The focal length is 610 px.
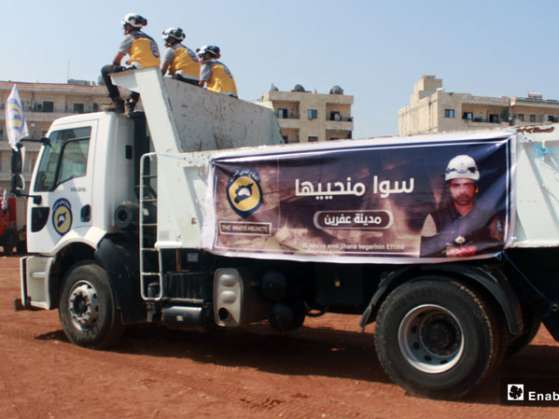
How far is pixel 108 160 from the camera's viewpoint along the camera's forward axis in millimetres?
7982

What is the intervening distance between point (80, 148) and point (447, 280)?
525 centimetres

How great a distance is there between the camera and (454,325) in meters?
5.52

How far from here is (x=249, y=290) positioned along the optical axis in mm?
6849

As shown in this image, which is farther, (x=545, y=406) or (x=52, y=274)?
(x=52, y=274)

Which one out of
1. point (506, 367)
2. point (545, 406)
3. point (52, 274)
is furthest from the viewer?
point (52, 274)

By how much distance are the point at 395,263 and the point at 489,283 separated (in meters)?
0.88

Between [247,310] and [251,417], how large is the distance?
178cm

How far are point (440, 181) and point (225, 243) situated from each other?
8.28ft

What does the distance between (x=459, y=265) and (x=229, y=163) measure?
276 cm

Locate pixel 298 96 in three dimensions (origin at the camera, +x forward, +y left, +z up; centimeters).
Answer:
(6503, -198, 1197)

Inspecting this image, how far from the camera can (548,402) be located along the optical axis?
5424mm

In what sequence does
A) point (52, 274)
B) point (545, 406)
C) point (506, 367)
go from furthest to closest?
point (52, 274) → point (506, 367) → point (545, 406)

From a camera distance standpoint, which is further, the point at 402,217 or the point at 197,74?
the point at 197,74

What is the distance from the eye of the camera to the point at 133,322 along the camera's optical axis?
7.63 m

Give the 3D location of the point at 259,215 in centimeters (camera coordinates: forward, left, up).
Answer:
(664, 21, -6)

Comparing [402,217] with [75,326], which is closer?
[402,217]

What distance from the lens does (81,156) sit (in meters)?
8.28

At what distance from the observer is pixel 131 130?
8.21 metres

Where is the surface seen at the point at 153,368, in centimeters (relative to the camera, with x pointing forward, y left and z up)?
(701, 143, -181)

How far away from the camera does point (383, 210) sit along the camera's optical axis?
5829mm

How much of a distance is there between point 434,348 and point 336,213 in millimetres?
1580

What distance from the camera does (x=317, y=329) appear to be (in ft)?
31.0
